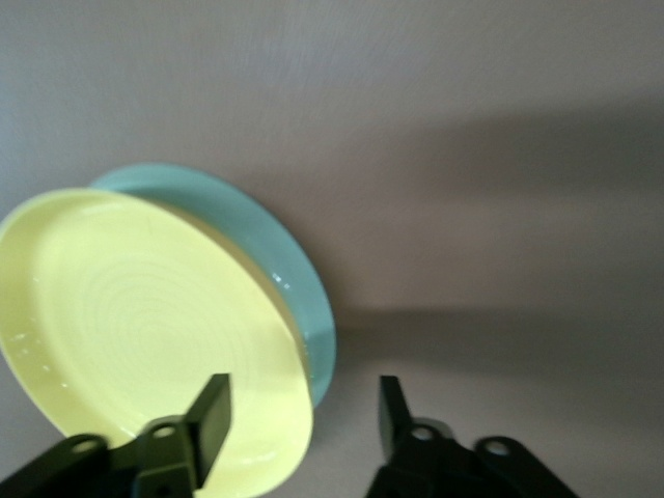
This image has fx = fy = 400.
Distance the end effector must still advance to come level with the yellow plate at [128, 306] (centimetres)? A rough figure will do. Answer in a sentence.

The forward offset of the yellow plate from the gripper's fingertips along the tool axis is 6 cm.

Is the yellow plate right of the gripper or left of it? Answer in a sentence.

The side of the gripper that the yellow plate is on is the left.

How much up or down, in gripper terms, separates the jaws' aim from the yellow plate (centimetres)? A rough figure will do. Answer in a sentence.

The gripper-frame vertical offset from the gripper line to the yellow plate comes out to 2 cm up.

